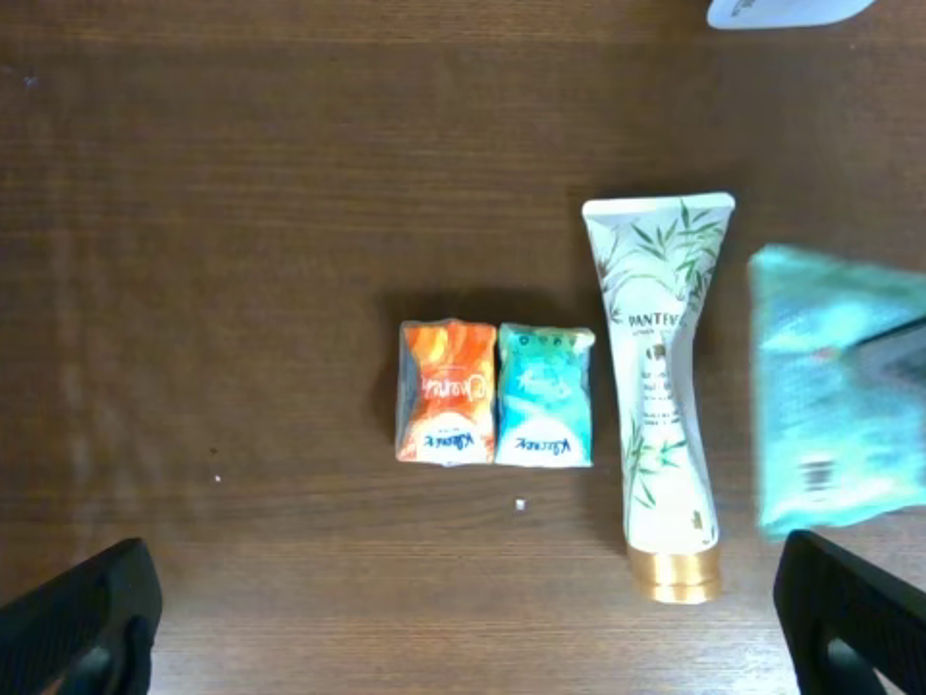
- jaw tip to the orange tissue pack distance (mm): 233
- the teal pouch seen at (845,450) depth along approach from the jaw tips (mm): 199
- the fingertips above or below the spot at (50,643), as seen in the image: above
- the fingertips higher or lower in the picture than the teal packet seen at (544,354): lower
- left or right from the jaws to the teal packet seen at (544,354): right
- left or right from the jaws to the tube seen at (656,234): right
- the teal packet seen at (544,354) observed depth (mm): 325
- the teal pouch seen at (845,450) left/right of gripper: right
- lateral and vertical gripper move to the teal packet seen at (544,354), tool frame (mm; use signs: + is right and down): (37, 73)
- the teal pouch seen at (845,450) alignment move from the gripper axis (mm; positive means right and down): (195, 119)
